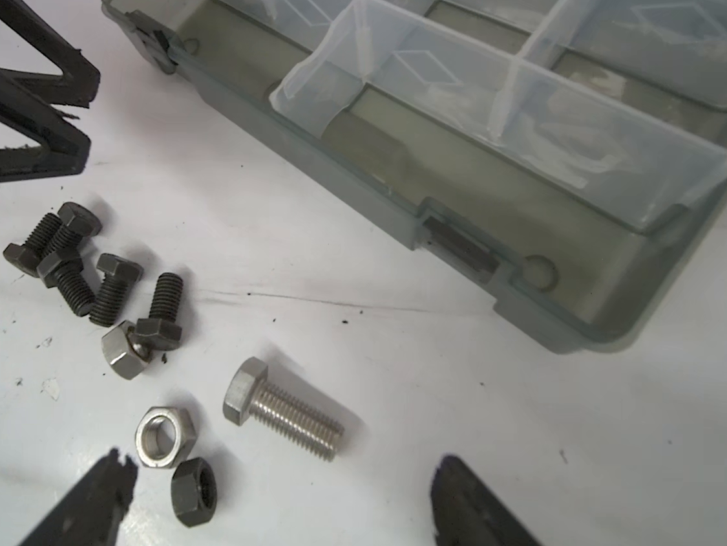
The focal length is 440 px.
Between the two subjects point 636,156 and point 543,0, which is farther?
point 543,0

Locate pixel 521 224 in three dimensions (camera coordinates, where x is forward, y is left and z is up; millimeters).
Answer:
(213, -68, 22)

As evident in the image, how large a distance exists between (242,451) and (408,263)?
0.11 metres

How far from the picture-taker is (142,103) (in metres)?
0.26

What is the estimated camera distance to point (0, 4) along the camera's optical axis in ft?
0.45

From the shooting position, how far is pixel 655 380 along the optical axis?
19.4 centimetres

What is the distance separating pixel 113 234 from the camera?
0.757 feet

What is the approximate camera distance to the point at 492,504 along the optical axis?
0.09 metres

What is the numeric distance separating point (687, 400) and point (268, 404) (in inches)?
6.14

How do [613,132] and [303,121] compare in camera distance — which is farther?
[303,121]

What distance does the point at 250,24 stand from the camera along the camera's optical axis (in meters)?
0.26

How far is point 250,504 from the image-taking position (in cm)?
18.9

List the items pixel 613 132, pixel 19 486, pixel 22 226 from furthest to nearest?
pixel 22 226, pixel 19 486, pixel 613 132

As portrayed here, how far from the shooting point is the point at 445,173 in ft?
0.73

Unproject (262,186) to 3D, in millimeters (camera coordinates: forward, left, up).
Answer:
(231, 57, 45)

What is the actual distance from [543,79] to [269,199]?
0.436 ft

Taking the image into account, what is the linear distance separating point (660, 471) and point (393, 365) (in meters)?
0.10

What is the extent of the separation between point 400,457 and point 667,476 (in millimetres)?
91

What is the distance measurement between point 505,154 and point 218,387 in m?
0.17

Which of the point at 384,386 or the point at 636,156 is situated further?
the point at 384,386

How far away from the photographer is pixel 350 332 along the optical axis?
20.6 centimetres

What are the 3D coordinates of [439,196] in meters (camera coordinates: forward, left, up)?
(0.219, -0.034, 0.035)

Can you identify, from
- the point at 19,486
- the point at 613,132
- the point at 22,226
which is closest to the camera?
the point at 613,132
